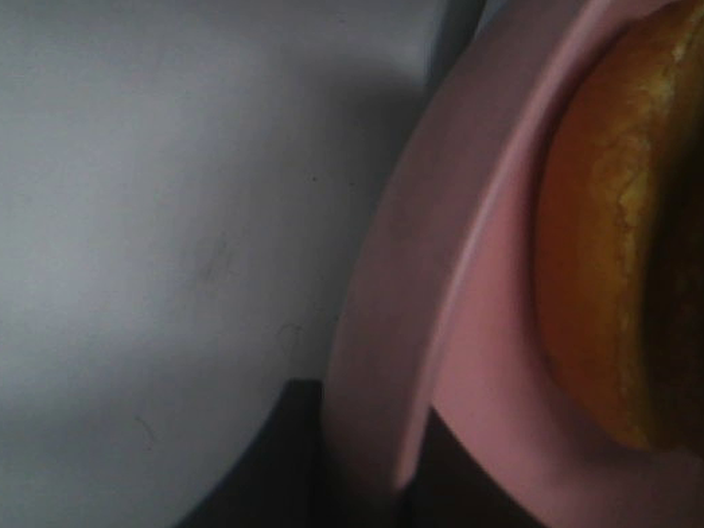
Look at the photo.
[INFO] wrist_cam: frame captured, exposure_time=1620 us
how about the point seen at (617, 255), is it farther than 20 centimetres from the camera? nope
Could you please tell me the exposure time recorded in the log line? The recorded exposure time is 1620 us.
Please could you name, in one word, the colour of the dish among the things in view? Pink
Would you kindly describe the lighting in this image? The lighting is dim, with dark shadows toward the bottom and right side.
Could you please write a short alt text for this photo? A close-up of a pink, curved-rim dish holding a golden-brown, bread-like item, beside a pale grey surface.
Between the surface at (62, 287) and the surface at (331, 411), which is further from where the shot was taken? surface at (62, 287)
